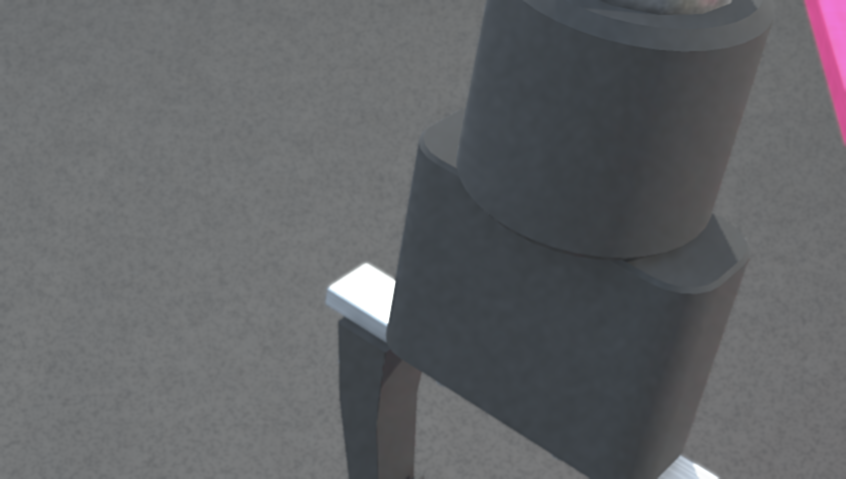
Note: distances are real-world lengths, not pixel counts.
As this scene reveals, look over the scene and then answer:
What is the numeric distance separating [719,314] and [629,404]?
0.090 ft

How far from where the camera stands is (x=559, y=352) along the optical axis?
336 mm

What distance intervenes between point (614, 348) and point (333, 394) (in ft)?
5.462

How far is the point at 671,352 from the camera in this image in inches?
12.62

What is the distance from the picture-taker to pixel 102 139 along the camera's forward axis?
239.7 centimetres

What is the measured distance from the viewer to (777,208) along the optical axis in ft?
7.537

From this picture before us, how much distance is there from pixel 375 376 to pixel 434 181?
0.071 metres

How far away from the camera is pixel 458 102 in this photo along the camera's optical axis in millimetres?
2497

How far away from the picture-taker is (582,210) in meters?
0.304

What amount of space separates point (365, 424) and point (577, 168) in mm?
128

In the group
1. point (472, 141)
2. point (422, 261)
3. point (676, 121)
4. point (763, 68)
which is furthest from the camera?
point (763, 68)

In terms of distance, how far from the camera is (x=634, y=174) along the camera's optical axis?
0.979ft

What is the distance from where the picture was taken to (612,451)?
33.8 cm

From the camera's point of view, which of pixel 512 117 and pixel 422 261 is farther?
pixel 422 261

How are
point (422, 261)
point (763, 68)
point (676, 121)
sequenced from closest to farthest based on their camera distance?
point (676, 121)
point (422, 261)
point (763, 68)

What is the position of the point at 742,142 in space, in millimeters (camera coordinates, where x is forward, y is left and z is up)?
(2428, -509, 155)

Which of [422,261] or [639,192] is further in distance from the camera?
[422,261]

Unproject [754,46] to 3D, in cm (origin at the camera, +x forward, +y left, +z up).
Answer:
(29.3, -6.4, 3.7)

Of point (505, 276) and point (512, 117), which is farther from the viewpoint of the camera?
point (505, 276)

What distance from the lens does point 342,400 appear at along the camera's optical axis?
402 millimetres

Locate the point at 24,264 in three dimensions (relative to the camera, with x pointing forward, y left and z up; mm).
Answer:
(2159, 564, -36)

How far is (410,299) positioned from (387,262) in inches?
71.69

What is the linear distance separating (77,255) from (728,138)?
1950 mm
